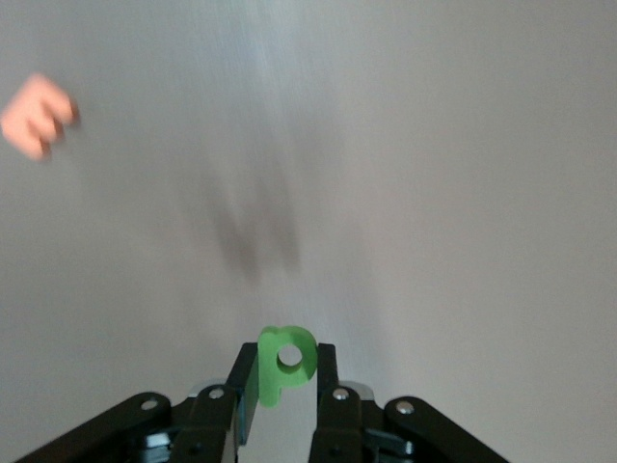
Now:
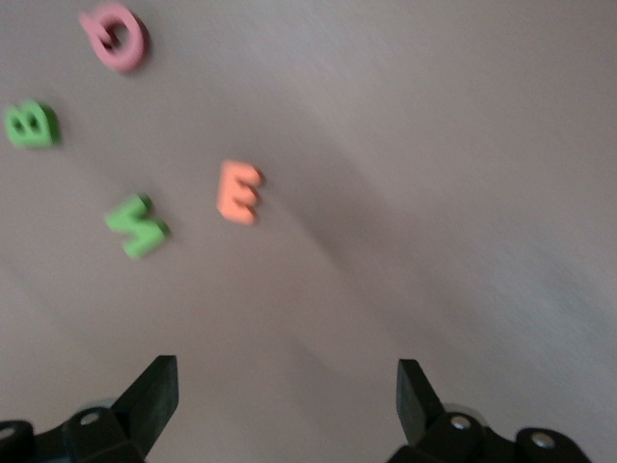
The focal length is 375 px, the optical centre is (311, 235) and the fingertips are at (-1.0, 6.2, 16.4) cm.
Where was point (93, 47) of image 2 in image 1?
out of view
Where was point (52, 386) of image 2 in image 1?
out of view
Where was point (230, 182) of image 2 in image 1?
[33, 102]
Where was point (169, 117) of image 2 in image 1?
out of view
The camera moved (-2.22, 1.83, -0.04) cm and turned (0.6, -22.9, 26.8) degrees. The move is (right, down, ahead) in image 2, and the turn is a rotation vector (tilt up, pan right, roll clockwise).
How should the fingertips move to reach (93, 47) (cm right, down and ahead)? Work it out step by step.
In image 1: out of view, so can't triangulate
Depth by eye: about 21.3 cm
Right of the camera: about -12.5 cm
Down from the camera: about -10.8 cm
Offset = (right, down, depth) - fingertips = (-12.5, -10.8, 21.3) - (-1.0, 6.2, 16.4) = (-11.5, -17.0, 4.9) cm
Between the fingers? no
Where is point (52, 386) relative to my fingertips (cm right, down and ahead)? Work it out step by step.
In image 1: out of view, so can't triangulate
Depth by eye: about 28.9 cm
Right of the camera: about -20.2 cm
Down from the camera: about 11.8 cm
Offset = (right, down, depth) - fingertips = (-20.2, 11.8, 28.9) - (-1.0, 6.2, 16.4) = (-19.2, 5.6, 12.5) cm
Between the fingers? no
